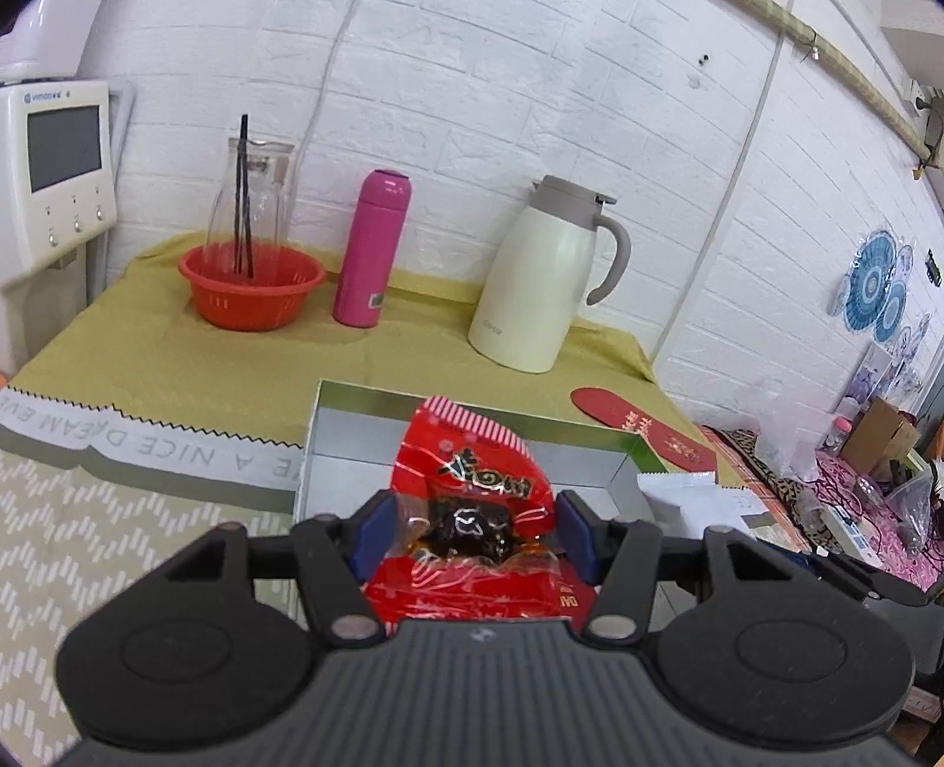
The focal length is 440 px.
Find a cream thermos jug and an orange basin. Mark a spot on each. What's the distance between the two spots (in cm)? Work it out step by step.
Cream thermos jug: at (543, 278), depth ≈ 54.4 cm
Orange basin: at (251, 289), depth ≈ 39.2 cm
Gap in the image plane ≈ 31.3 cm
Depth gap = 54.4 - 39.2 = 15.2 cm
Distance = sqrt(gap in the image plane^2 + depth gap^2) = sqrt(31.3^2 + 15.2^2) = 34.8 cm
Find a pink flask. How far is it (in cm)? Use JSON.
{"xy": [372, 248], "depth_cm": 50.1}
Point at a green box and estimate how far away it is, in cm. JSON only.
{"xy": [366, 396], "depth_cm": 30.3}
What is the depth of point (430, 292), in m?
0.627
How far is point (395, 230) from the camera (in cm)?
50.5
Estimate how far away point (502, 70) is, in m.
0.482
